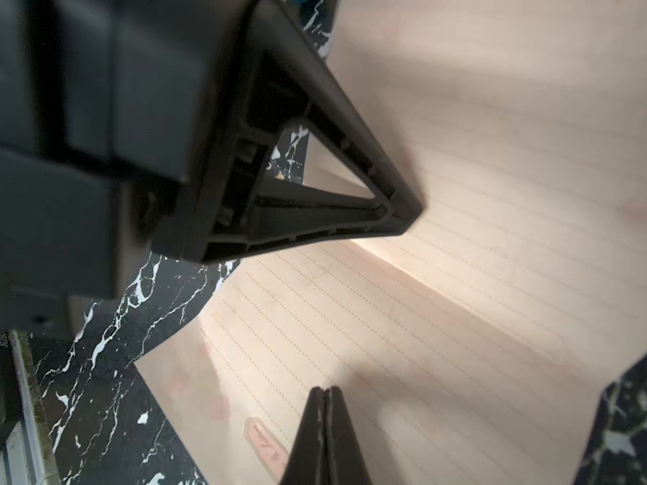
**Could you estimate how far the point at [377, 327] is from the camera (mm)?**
117 mm

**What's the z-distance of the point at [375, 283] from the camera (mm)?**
121 mm

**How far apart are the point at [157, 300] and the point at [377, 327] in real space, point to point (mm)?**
159 mm

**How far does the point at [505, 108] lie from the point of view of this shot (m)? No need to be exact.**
0.10 m

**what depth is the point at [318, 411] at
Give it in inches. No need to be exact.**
3 in

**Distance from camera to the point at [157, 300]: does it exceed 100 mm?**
Yes

